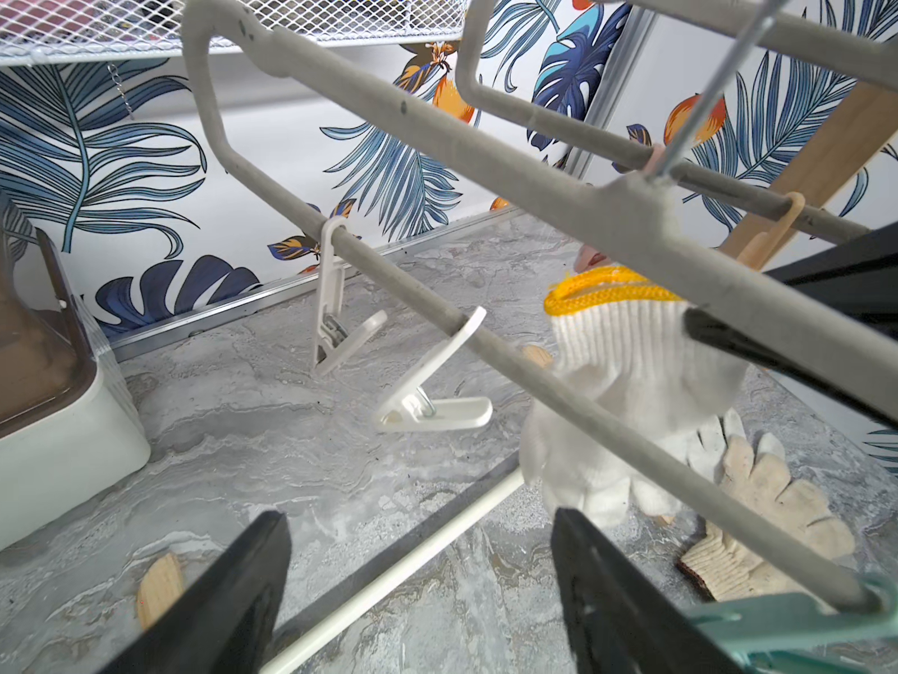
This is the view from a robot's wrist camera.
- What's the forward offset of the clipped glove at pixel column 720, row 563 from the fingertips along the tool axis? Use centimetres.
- About 16.1 cm
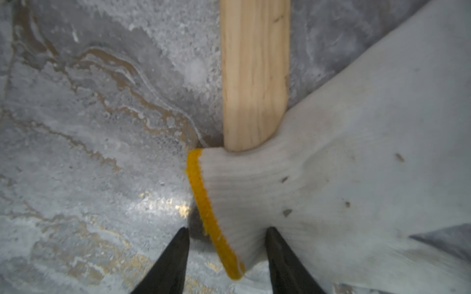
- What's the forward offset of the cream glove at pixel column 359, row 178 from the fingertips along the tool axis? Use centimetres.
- About 0.7 cm
